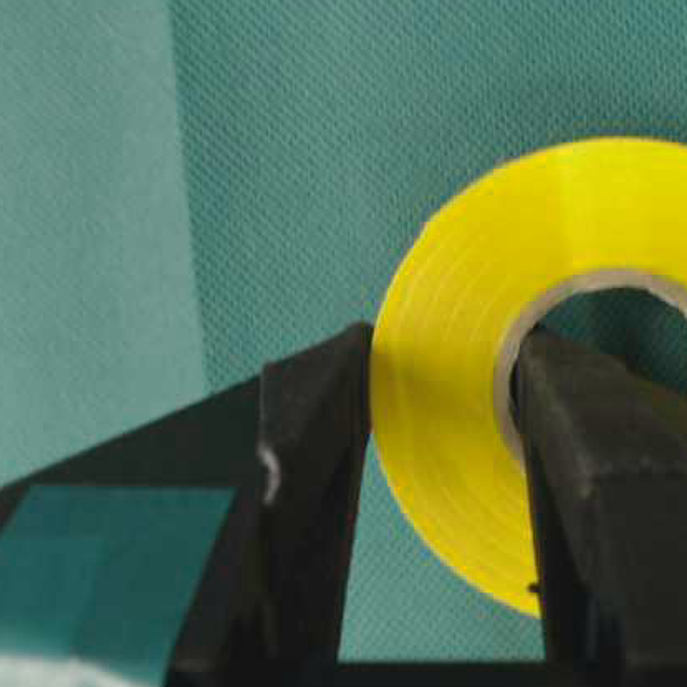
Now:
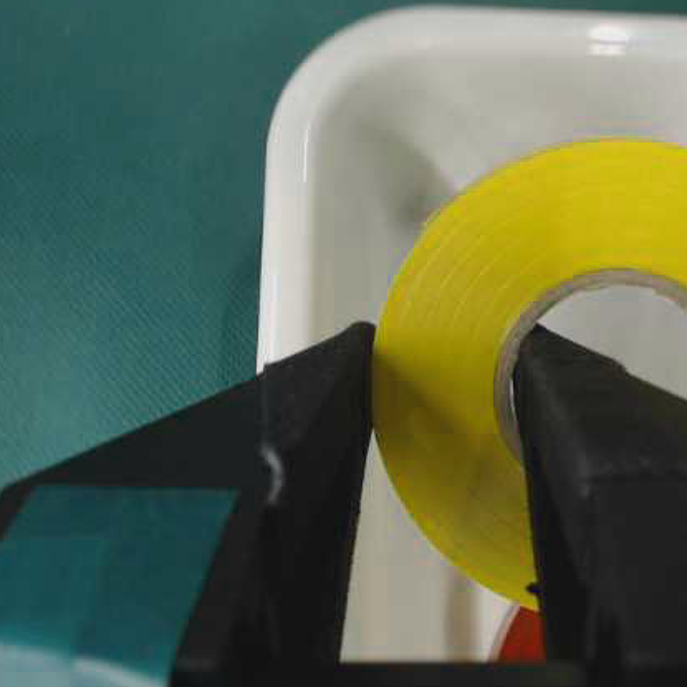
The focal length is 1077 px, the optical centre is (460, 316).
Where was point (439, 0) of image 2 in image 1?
out of view
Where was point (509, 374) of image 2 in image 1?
moved
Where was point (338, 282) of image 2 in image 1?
out of view
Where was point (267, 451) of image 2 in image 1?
on the gripper
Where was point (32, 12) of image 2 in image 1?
out of view
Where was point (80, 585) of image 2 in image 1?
on the gripper
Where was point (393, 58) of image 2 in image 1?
out of view
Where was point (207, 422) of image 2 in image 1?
on the gripper
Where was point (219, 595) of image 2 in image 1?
on the gripper
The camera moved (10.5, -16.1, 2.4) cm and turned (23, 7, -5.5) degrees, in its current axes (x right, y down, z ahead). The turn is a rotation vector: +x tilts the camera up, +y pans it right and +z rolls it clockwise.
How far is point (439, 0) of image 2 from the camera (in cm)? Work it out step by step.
Match in image 1: out of view, so can't triangulate
Depth by eye ~ 25.3 cm
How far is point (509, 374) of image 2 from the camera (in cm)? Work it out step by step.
Match in image 1: it moved, so can't triangulate
Depth by eye ~ 13.8 cm
